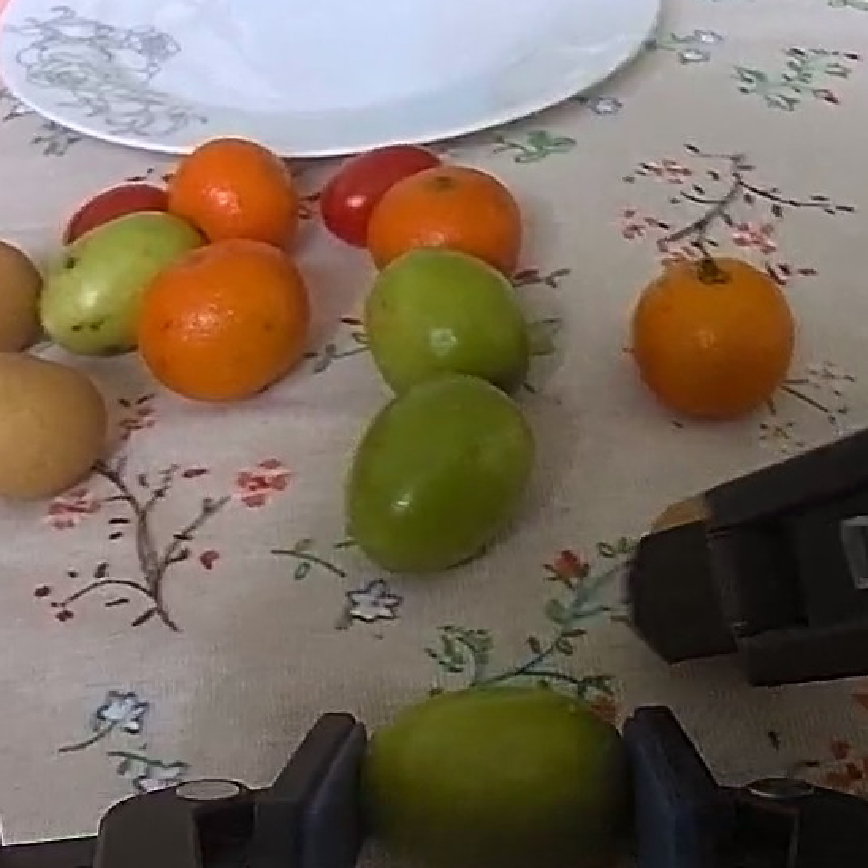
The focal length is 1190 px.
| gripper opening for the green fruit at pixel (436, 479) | 2.7 cm |
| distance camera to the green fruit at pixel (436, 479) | 18.7 cm |
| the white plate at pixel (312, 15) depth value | 34.9 cm |
